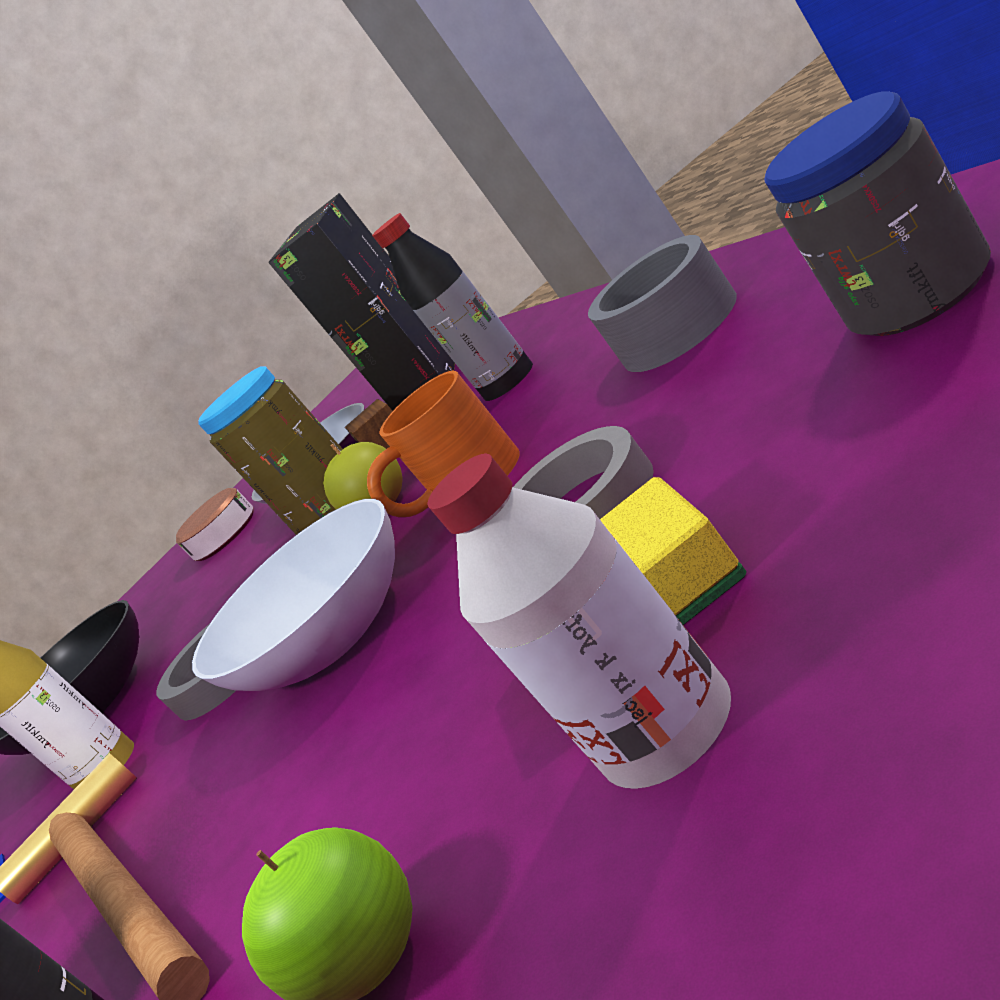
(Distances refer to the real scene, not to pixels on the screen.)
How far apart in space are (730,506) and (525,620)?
199 mm

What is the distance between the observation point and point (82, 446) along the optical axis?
3.614 m

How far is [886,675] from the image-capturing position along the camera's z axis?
0.394 m

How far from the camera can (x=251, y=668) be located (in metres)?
0.674

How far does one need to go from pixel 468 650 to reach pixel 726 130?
3.611 m

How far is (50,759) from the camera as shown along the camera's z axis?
81.1cm

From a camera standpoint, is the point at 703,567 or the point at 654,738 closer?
the point at 654,738

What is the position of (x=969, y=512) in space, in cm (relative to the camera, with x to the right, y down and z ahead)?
(18.7, 0.5, 43.4)

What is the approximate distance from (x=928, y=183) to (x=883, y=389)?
0.104 m

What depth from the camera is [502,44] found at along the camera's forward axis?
81.56 inches

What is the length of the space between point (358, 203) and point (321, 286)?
274.1 cm

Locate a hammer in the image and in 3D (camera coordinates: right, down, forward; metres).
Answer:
(107,884), at (-0.222, 0.218, 0.617)

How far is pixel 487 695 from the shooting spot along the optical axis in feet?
1.851

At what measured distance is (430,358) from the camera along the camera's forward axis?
1.057m

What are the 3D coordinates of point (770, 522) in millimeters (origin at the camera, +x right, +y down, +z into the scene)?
(129, 11, 521)

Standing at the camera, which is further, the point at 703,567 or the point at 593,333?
the point at 593,333

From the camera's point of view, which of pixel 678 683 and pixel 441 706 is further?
pixel 441 706

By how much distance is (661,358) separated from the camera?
760 millimetres
